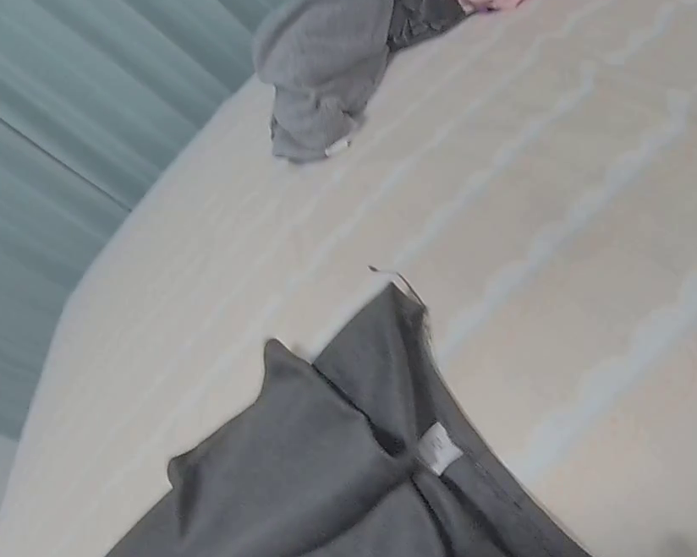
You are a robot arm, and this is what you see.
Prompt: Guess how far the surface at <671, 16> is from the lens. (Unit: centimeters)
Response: approx. 24.0 cm

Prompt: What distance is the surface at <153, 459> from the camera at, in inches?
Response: approx. 14.1 in

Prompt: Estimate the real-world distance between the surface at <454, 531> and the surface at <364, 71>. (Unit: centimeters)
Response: approx. 47.7 cm

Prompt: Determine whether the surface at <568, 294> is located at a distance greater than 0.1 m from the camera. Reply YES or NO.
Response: YES

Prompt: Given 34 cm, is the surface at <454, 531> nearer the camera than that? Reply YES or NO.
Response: YES

